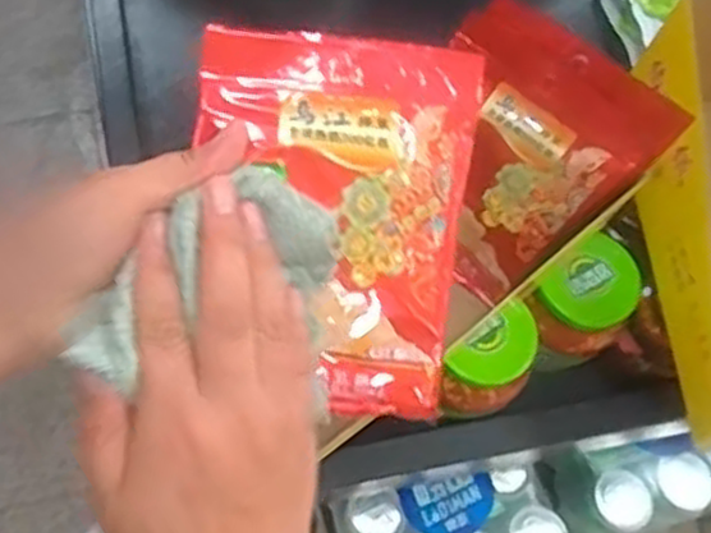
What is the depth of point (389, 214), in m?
0.38
